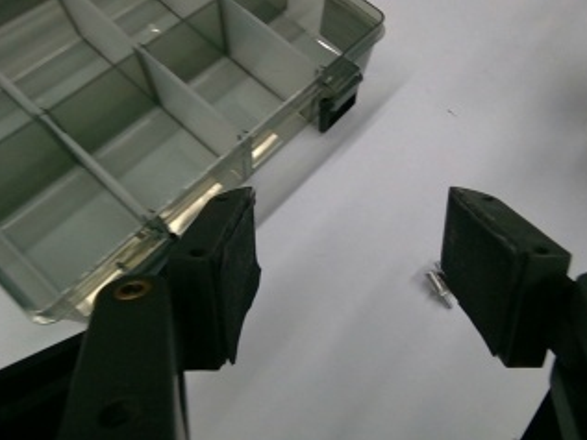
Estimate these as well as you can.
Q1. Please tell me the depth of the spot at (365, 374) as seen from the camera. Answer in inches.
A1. 6.8 inches

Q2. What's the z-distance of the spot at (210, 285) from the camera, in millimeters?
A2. 73 millimeters

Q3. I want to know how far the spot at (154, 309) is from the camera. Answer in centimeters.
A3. 6.8 centimeters

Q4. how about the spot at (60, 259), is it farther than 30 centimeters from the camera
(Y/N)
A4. N

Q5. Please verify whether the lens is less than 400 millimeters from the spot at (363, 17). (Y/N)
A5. Y

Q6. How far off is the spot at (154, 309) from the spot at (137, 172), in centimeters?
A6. 14.8 centimeters

